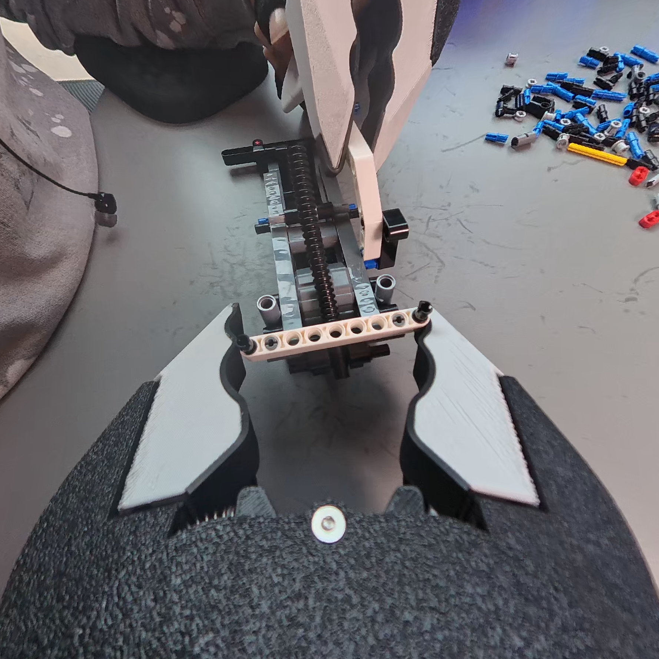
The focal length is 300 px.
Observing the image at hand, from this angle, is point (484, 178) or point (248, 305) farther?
point (484, 178)

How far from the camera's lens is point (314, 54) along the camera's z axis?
0.114m

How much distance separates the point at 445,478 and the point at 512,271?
0.554ft

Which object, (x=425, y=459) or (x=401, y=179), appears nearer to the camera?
(x=425, y=459)

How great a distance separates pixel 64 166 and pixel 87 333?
12.8cm

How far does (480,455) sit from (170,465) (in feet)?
0.226

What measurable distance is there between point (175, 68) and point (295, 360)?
281 mm

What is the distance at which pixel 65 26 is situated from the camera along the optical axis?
246mm

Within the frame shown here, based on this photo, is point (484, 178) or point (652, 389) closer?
point (652, 389)

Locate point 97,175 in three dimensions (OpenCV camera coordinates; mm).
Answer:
(-177, -117, 231)

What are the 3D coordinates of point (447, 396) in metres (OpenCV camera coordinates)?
(0.033, 0.019, 0.082)

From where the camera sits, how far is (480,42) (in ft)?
0.936

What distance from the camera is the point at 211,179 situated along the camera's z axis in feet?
0.747

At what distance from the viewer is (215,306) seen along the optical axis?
186mm

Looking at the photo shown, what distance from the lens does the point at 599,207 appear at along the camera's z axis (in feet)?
0.675

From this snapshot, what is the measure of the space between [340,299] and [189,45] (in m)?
0.282

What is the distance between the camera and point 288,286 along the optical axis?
12.9cm

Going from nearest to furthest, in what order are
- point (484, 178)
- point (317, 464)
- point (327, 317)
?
point (327, 317), point (317, 464), point (484, 178)

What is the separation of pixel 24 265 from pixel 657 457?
355 mm

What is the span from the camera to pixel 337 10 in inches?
4.46

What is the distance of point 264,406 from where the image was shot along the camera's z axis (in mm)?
161

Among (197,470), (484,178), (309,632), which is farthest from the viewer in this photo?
(484,178)

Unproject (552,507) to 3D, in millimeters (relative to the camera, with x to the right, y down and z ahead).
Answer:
(44, 35, 57)
